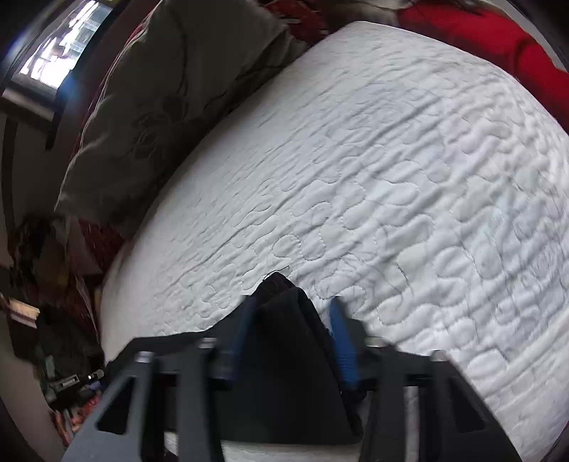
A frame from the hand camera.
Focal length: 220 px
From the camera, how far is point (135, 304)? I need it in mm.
346 mm

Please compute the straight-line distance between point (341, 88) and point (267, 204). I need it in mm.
166 mm

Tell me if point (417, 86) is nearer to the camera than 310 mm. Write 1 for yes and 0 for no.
1

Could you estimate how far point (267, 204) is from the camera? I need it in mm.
218 mm

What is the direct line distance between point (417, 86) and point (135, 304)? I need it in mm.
551 mm

